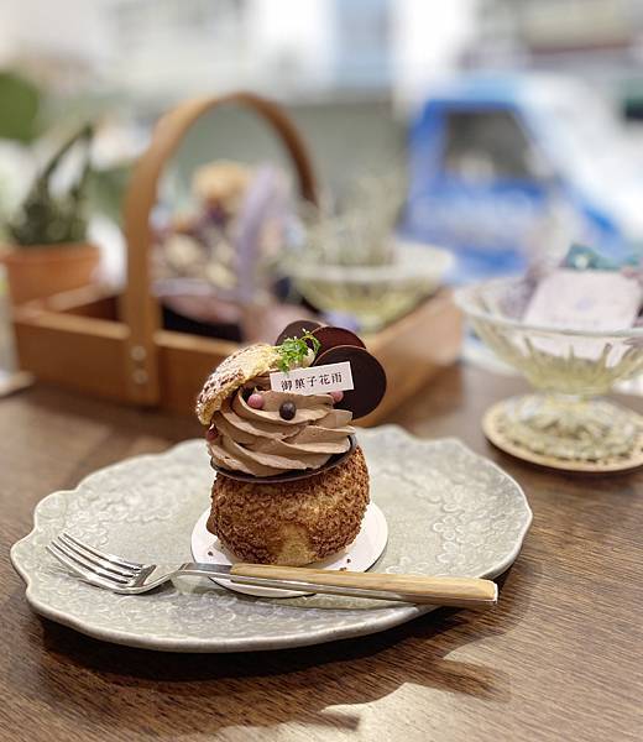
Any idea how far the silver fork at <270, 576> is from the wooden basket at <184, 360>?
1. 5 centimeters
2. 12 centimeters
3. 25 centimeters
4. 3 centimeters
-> 3.
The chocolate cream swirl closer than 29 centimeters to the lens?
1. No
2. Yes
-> 1.
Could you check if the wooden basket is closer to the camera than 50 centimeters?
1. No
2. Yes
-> 1.
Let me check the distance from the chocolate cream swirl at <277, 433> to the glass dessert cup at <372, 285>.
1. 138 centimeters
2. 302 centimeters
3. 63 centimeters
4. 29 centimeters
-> 4.
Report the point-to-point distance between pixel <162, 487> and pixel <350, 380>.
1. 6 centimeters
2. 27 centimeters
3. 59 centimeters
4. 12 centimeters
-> 4.
